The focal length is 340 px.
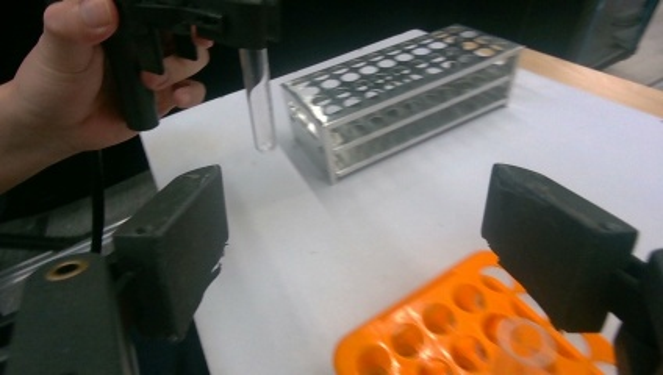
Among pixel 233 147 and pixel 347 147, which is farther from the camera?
pixel 233 147

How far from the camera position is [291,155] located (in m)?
0.390

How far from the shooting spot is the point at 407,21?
950 mm

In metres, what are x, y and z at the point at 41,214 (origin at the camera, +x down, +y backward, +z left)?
(0.111, -1.345, 1.155)

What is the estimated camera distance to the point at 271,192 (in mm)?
350

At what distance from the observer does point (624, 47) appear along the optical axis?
168.1cm

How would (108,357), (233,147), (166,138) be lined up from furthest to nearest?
(166,138) > (233,147) > (108,357)

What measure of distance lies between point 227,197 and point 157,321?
0.295 m

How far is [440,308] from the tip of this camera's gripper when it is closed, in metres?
0.116

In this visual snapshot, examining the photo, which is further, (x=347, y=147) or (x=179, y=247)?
(x=347, y=147)

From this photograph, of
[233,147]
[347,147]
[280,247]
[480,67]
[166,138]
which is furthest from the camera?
[166,138]

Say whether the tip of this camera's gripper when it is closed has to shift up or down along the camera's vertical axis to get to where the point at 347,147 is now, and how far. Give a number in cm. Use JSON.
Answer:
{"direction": "up", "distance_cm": 4.4}

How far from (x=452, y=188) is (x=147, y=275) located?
0.301 metres

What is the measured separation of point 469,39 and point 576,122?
0.490 ft

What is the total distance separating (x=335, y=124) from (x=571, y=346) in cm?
22.3

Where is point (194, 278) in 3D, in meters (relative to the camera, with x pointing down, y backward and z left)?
(0.021, -0.077, 0.031)

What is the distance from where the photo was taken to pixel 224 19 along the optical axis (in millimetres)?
179

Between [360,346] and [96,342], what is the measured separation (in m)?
0.157

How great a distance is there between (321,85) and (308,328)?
9.14 inches

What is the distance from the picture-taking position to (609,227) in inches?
2.56

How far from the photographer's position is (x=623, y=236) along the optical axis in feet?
0.211

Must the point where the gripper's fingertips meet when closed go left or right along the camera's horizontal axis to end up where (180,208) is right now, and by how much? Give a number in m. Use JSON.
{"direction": "left", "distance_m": 0.041}

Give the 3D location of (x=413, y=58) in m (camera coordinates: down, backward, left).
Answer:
(-0.140, -0.369, -0.090)

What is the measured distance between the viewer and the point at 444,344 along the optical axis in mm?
178

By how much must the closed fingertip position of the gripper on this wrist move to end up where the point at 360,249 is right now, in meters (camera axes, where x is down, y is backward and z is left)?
(0.046, -0.174, -0.016)

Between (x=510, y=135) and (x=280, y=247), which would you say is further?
(x=510, y=135)

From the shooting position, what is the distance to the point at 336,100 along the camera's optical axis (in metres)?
0.324
